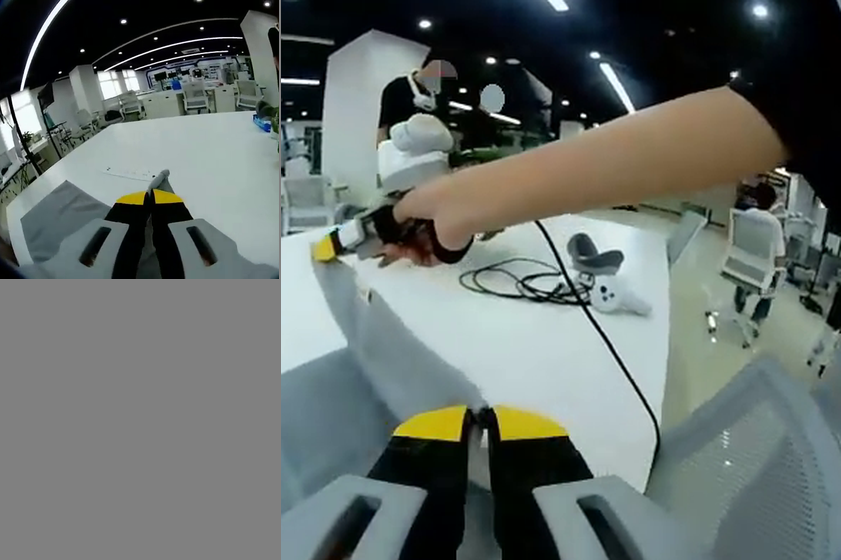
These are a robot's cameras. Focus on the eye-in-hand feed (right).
Query: Distance from camera: which is greater, the spot at (511, 298) or the spot at (742, 378)?
Options: the spot at (742, 378) | the spot at (511, 298)
Result: the spot at (511, 298)
Query: What's the camera's distance to the white controller at (623, 296)?
Options: 307 millimetres | 1270 millimetres | 151 millimetres | 625 millimetres
Result: 625 millimetres
Query: How far is the spot at (304, 470) from me, looking through this camera?
Options: 86 millimetres | 578 millimetres | 307 millimetres | 163 millimetres
Result: 163 millimetres
Query: In the actual world, the spot at (402, 280) is how far from the white controller at (623, 296)?
Options: 482 millimetres | 262 millimetres
Result: 482 millimetres
Query: Estimate, in the real 3D scene, the distance from the spot at (304, 470) to the spot at (694, 56).
Options: 2555 millimetres | 4780 millimetres
Result: 4780 millimetres
